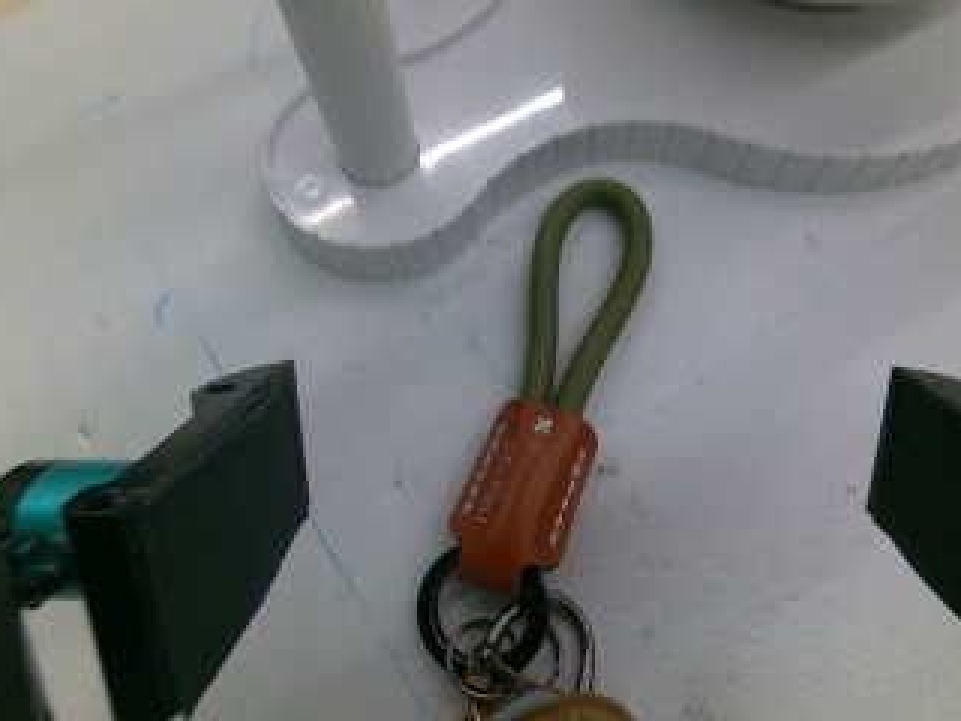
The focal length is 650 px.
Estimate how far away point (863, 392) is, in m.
0.160
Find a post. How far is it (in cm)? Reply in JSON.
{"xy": [352, 91], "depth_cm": 13.5}
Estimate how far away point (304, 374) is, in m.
0.159
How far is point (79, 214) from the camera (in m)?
0.173
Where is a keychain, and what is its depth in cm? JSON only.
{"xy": [524, 485], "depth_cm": 13.7}
